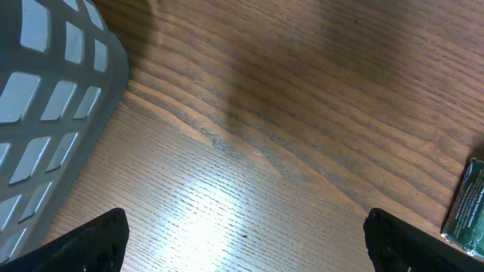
relative position of the green pack near (463, 233) wrt fingertips in gripper coords
[m] Count right and up and forward as positive.
(0.154, -0.063, 0.053)

